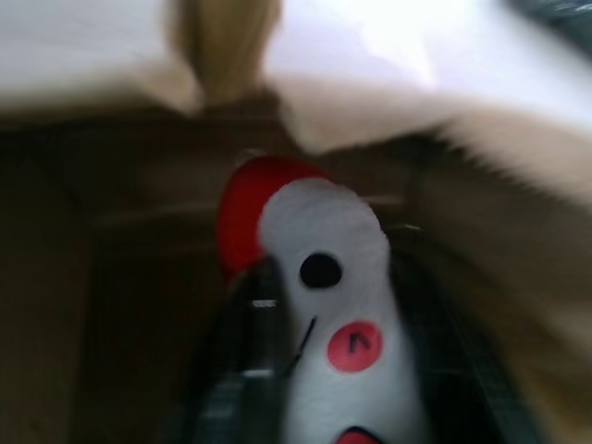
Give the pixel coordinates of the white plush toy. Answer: (338, 343)
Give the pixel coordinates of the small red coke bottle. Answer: The camera can't see the small red coke bottle from here.
